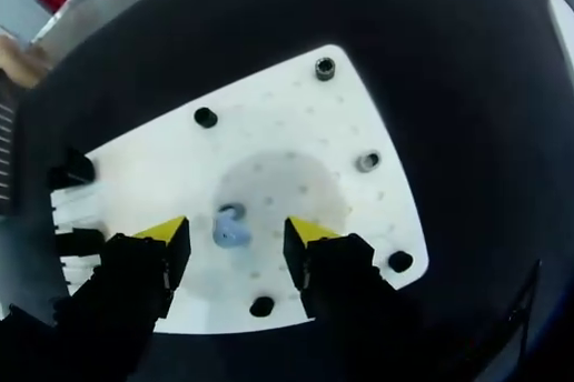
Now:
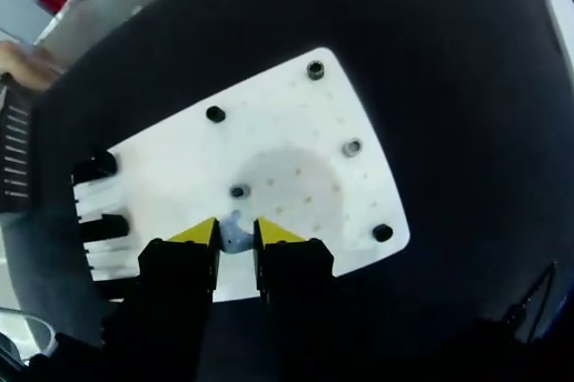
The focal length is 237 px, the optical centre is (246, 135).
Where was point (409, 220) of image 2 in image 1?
[429, 246]
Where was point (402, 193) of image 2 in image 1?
[421, 214]
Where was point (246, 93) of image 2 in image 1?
[243, 94]
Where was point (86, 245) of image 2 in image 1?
[63, 259]
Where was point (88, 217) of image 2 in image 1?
[64, 228]
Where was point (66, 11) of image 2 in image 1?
[65, 11]
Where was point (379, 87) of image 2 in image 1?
[397, 91]
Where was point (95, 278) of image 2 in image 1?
[71, 293]
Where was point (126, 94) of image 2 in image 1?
[110, 93]
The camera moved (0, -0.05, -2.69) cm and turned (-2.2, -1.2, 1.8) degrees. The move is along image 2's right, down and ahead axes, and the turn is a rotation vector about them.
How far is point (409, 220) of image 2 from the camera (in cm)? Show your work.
Same point in image 1: (429, 246)
Lens distortion: too large to triangulate
Depth by eye ≈ 12.2 cm
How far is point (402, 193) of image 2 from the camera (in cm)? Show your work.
Same point in image 1: (421, 214)
Lens distortion: too large to triangulate
Depth by eye ≈ 12.8 cm
